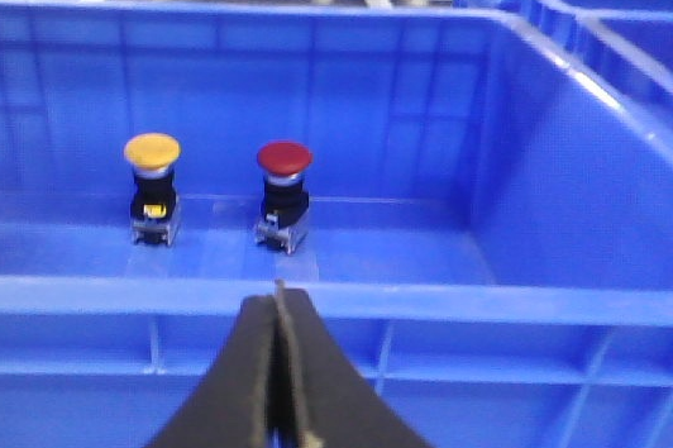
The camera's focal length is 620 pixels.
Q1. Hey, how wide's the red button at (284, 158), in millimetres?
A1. 37 mm

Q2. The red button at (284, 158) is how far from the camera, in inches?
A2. 17.0 in

